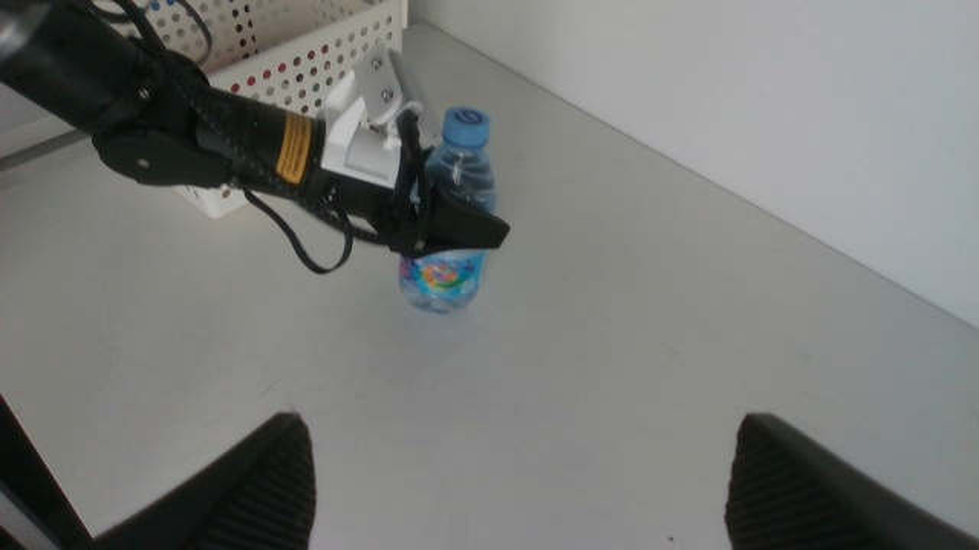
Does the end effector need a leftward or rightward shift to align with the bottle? Left
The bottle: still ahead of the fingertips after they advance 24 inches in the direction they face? No
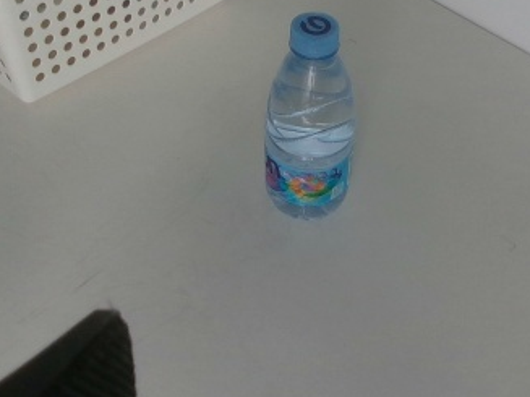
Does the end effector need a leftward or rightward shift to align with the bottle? Left
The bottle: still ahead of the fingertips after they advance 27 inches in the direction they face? No
